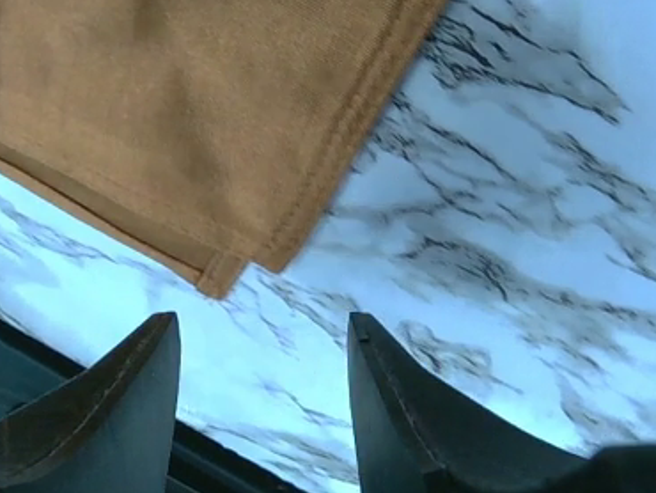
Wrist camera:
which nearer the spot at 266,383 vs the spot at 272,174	spot at 272,174
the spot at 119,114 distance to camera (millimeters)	163
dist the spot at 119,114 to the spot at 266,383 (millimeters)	107
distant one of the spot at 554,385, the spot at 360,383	spot at 554,385
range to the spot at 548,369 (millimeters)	178
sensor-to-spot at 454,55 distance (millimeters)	125
